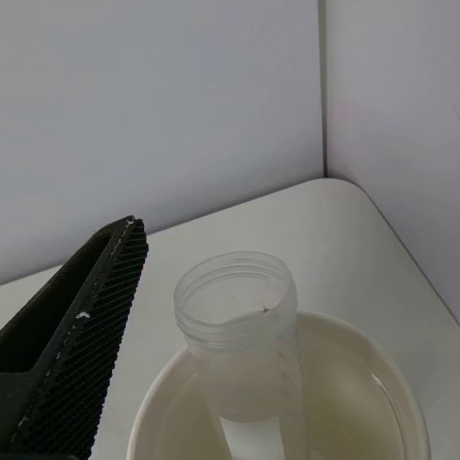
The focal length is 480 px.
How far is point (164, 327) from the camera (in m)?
0.249
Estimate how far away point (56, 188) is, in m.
0.264
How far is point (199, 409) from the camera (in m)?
0.138
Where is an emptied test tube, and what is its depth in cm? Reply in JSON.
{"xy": [261, 400], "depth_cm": 14.0}
